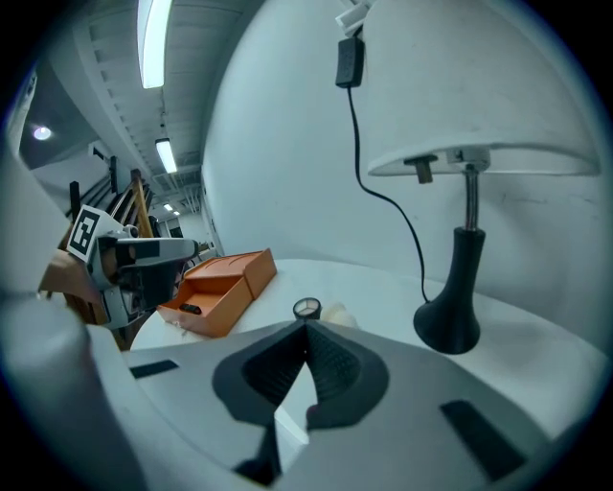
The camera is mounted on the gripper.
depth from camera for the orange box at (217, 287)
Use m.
Roughly 0.337 metres
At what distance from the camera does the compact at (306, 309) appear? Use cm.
Roughly 23.3 centimetres
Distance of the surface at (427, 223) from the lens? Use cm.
Roughly 22.3 centimetres
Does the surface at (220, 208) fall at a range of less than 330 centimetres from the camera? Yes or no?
Yes
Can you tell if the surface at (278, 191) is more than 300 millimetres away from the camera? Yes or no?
Yes
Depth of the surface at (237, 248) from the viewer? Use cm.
Roughly 152.6 centimetres
